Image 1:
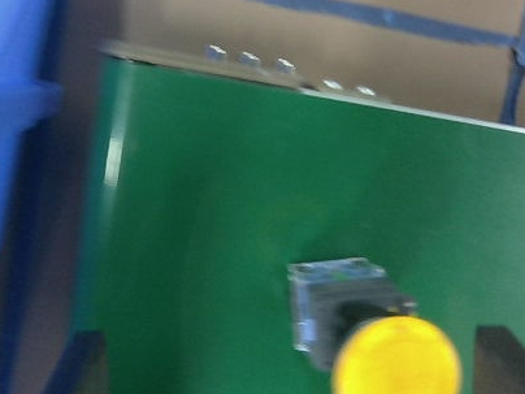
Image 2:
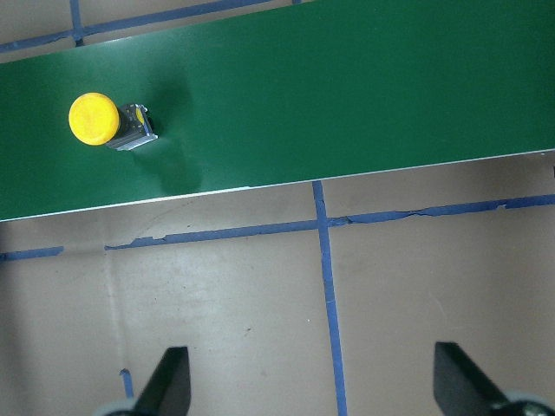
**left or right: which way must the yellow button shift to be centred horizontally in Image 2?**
Right.

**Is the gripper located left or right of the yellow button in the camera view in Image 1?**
Left.

